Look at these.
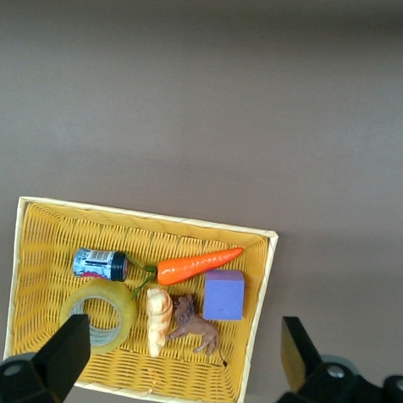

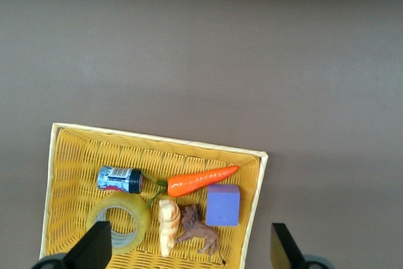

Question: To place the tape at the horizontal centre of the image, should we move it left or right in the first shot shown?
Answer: right

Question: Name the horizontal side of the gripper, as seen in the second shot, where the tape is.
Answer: left

